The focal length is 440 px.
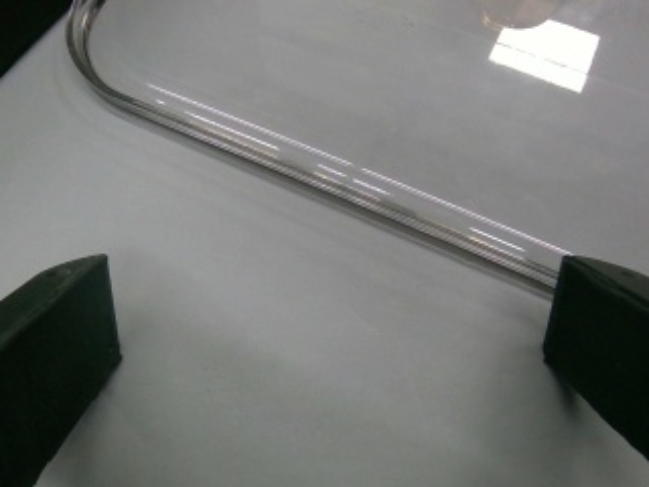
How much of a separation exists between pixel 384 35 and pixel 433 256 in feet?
0.325

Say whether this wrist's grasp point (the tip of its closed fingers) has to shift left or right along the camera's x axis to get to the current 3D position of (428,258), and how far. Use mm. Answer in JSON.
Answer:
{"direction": "right", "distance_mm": 34}

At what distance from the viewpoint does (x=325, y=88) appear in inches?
6.89

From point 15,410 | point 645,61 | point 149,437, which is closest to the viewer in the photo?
point 15,410

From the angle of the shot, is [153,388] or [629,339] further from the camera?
[153,388]

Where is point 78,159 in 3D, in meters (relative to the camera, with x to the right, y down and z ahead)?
(-0.093, -0.032, 0.159)

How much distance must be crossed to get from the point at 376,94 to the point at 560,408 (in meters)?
0.125

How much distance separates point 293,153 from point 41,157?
9.5 cm

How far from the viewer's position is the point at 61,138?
0.531 feet

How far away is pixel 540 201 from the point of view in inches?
6.29

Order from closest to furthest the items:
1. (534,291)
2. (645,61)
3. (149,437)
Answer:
(149,437) → (534,291) → (645,61)

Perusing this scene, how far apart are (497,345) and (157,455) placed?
0.108m

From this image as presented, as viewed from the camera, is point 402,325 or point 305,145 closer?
point 402,325

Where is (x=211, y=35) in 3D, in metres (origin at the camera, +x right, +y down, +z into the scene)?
(-0.048, -0.088, 0.184)

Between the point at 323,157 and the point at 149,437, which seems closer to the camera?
the point at 149,437

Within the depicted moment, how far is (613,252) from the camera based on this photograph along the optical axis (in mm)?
154

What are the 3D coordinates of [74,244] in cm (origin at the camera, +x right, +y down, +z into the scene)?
(-8.7, 0.0, 14.7)

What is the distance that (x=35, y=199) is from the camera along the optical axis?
152mm

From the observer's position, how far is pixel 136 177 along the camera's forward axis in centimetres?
15.7

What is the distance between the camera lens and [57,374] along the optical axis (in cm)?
7.9

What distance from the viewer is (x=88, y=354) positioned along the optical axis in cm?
8.9

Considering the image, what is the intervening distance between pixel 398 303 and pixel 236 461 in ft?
0.224

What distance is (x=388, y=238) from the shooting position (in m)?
0.153

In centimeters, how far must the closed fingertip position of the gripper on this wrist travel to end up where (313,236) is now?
4.1

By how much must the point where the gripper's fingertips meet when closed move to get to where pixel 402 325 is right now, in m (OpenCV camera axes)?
(0.024, 0.017, 0.029)

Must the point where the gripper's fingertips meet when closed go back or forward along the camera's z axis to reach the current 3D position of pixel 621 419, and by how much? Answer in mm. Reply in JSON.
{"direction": "back", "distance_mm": 21}

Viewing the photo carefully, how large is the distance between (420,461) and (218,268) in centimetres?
8.5
